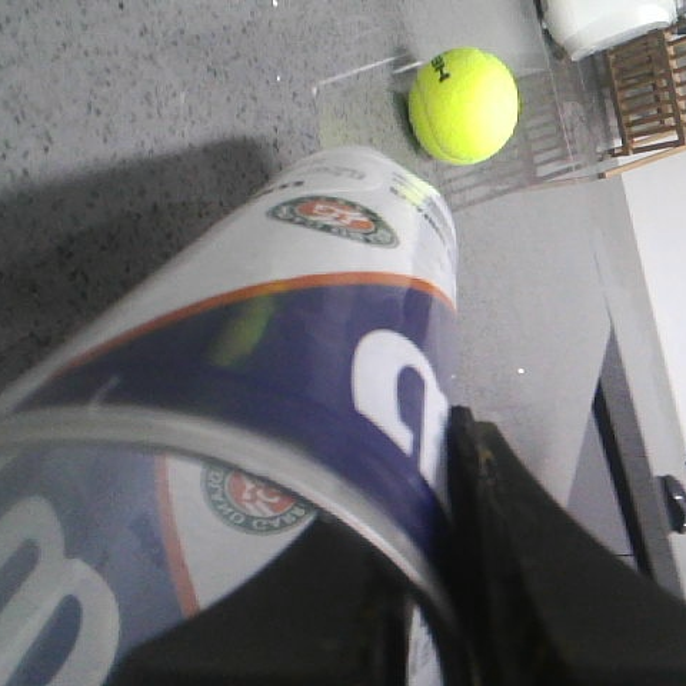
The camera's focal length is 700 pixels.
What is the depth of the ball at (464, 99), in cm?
39.2
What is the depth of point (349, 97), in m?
0.346
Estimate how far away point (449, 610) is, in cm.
8.5
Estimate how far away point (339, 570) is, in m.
0.076
